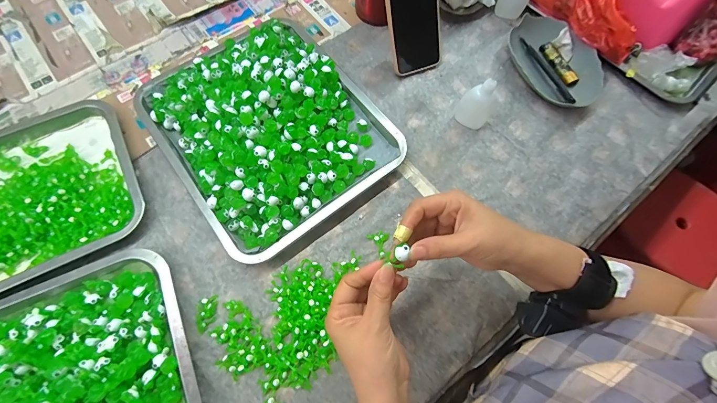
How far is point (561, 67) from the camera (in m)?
0.474
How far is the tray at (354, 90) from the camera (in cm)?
40.5
